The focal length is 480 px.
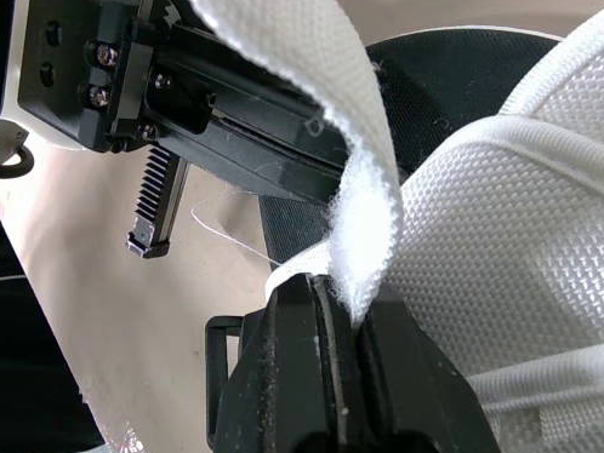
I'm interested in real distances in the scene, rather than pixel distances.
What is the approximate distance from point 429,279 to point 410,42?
7.8 centimetres

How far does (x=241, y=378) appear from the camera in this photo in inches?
2.50

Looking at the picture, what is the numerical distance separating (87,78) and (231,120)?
35 millimetres

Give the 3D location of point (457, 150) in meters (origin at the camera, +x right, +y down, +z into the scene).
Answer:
(0.031, -0.015, 0.096)

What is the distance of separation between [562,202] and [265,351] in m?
0.060

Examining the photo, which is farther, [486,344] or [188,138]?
[188,138]

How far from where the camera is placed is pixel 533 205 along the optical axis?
0.089 meters

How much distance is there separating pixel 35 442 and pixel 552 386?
923 mm

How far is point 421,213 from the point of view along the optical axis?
95 millimetres

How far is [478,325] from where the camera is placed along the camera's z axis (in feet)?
0.296

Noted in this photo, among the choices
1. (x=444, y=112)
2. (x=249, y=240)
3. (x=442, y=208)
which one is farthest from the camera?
(x=249, y=240)

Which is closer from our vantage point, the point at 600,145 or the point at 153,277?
the point at 600,145

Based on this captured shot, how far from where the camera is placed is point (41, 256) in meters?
0.340

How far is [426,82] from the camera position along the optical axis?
13.7cm

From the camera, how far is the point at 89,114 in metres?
0.114

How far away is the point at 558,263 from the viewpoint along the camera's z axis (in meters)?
0.085

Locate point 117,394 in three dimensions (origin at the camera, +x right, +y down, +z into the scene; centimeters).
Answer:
(-10.7, 9.7, 26.7)

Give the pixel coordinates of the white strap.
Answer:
(332, 67)
